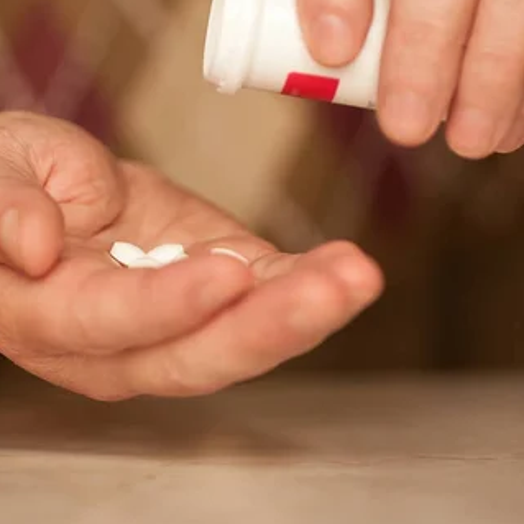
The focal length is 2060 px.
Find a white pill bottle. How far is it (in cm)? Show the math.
Position in the image: (278, 38)
Opposite edges: (212, 4), (376, 86)
Apparent span = √((376 - 212)² + (86 - 4)²) = 183 px
Physical span ≈ 4.6 cm
Depth = focal length × physical span / apparent span = 2060 × 4.6 / 183 = 51.8 cm
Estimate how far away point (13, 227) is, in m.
0.51
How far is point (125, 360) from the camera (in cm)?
50.8
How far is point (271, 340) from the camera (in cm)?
46.9
